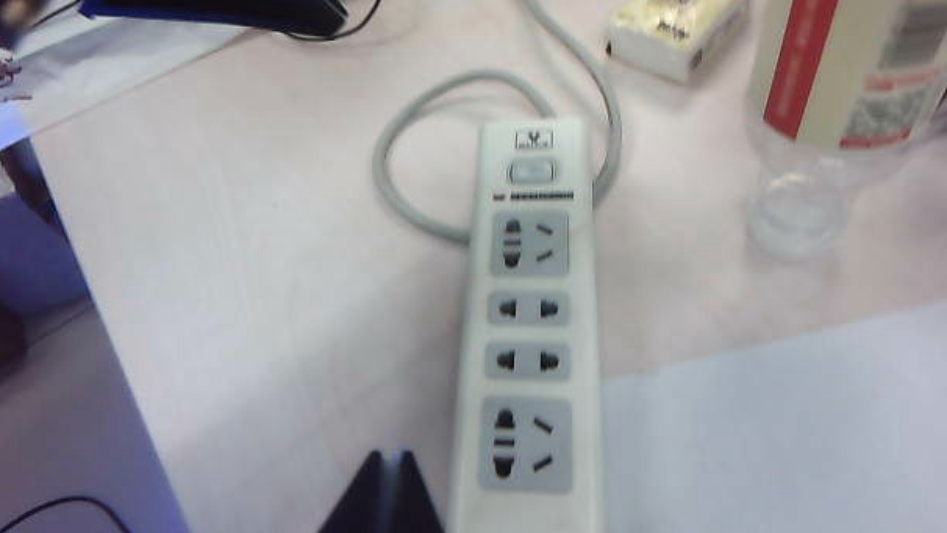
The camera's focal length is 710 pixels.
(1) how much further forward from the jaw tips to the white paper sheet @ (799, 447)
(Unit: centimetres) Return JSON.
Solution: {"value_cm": 12.9}
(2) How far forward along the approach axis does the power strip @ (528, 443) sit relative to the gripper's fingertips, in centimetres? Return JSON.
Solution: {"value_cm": 11.6}
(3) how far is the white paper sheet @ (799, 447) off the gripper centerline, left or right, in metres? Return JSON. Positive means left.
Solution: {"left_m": -0.143}
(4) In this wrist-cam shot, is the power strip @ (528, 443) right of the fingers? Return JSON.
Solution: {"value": true}
